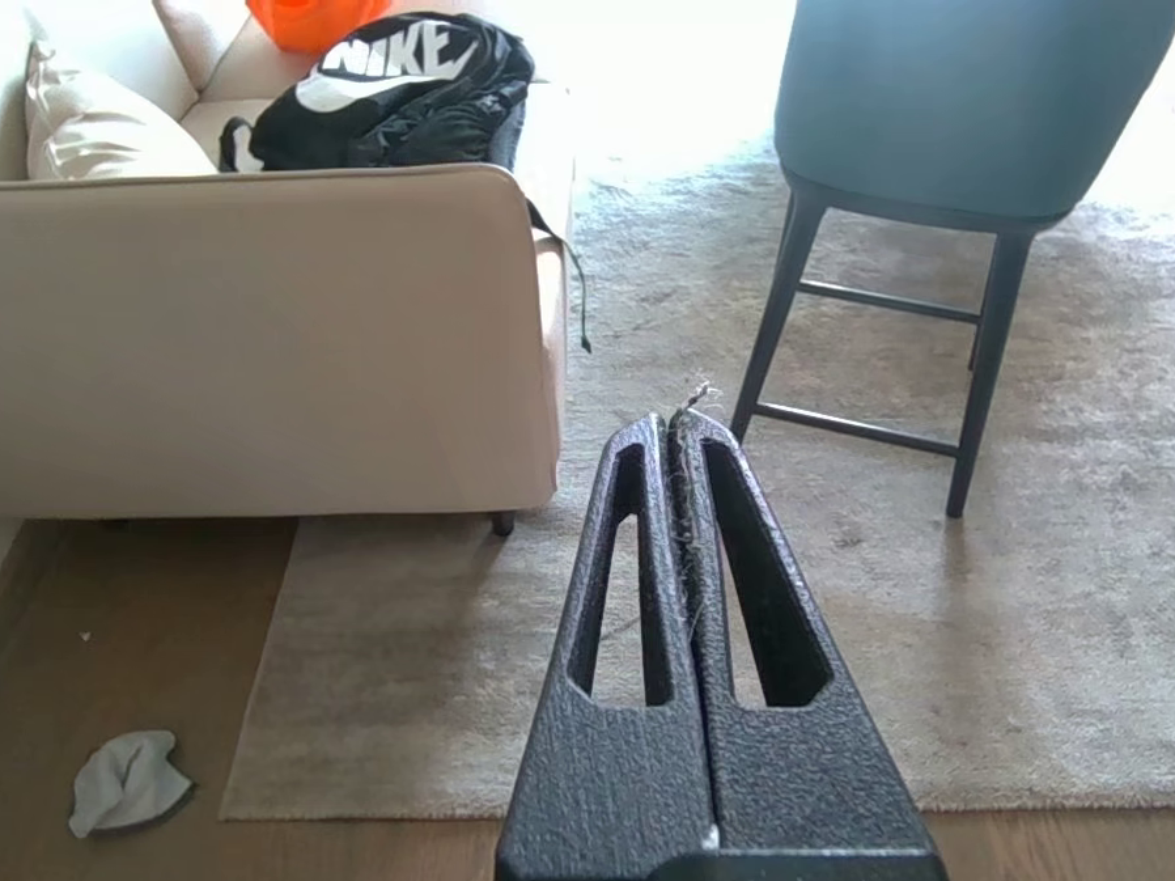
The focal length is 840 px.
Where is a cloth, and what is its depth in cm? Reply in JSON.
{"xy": [127, 780], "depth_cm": 108.0}
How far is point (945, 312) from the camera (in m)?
1.48
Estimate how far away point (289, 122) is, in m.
1.19
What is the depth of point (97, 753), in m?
1.11
